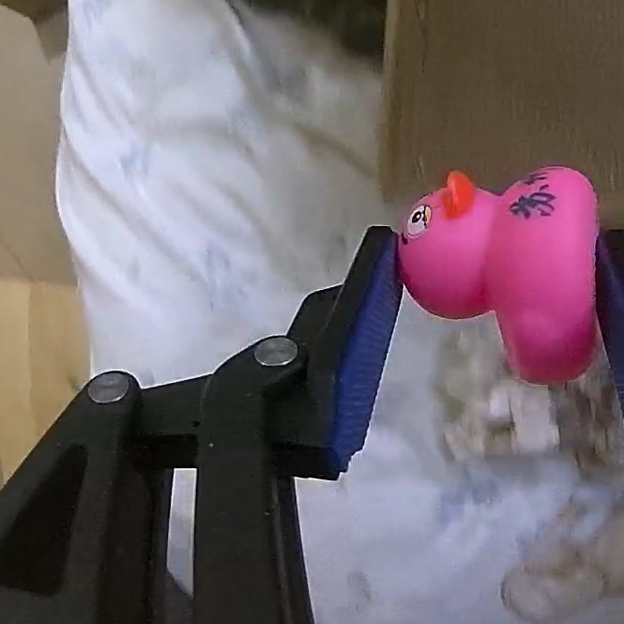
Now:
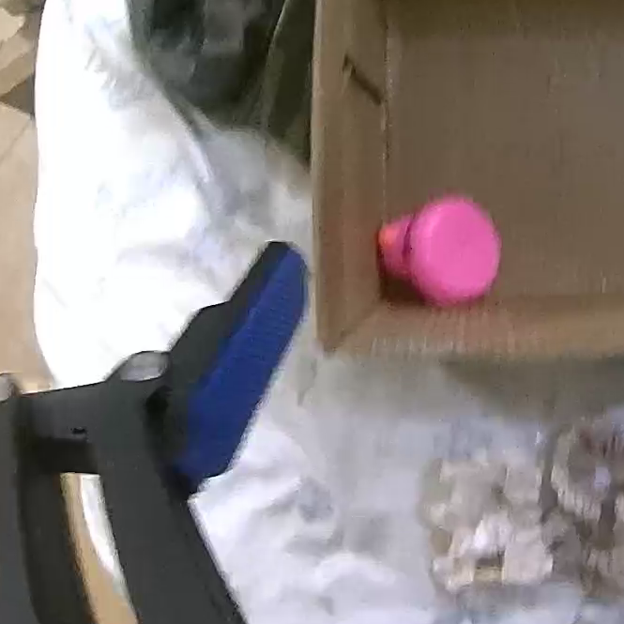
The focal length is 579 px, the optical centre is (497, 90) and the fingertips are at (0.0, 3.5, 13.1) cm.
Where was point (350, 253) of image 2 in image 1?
[404, 130]
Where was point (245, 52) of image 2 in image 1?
out of view
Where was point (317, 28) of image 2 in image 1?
out of view
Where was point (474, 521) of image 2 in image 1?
[488, 389]
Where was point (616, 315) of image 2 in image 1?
out of view
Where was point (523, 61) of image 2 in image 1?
out of view
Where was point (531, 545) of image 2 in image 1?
[539, 415]
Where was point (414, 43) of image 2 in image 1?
out of view
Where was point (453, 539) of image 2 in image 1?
[466, 408]
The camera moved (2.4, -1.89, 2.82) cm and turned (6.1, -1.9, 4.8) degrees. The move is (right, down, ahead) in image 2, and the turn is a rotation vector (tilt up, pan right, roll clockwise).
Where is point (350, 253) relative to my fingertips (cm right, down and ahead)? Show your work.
Match in image 1: (404, 130)
Lens distortion: too large to triangulate
Depth by eye ≈ 19.2 cm
Right of the camera ≈ -5.1 cm
Down from the camera ≈ 5.7 cm
Offset = (right, down, depth) − fingertips = (-5.1, 5.7, 19.2) − (0.0, 3.5, 13.1) = (-5.1, 2.2, 6.1) cm
Would the fingertips close on that exact spot? no
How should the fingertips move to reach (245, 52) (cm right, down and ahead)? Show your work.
Match in image 1: out of view, so can't triangulate
Depth by eye ≈ 25.9 cm
Right of the camera ≈ -12.1 cm
Down from the camera ≈ -1.9 cm
Offset = (right, down, depth) − fingertips = (-12.1, -1.9, 25.9) − (0.0, 3.5, 13.1) = (-12.1, -5.4, 12.8) cm
Would the fingertips close on that exact spot? no
